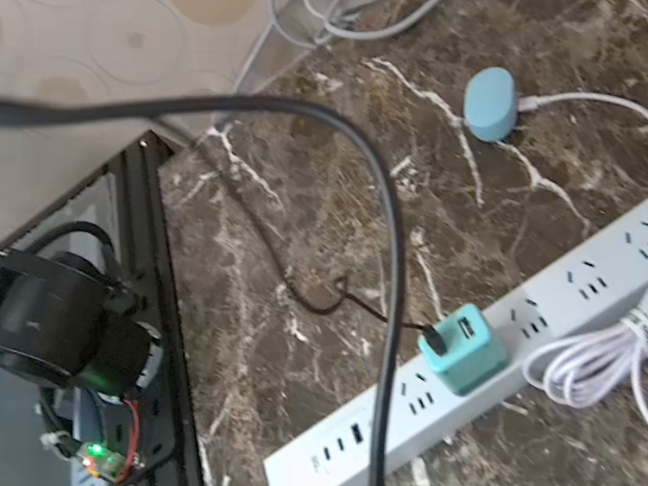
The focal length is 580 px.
Question: If the robot grabbed the teal adapter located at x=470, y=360 when it meant to grab the power strip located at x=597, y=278, did it err to the left or right?
(A) left (B) right
Answer: A

Question: To wedge a folded napkin into the gap between the teal adapter and the power strip, which side of the power strip should it go against, from the camera's view: left or right?
(A) left (B) right
Answer: A

Question: With y growing downward, would a filter keeping objects whose y is greater than the y of the power strip keep the teal adapter?
(A) yes (B) no
Answer: A

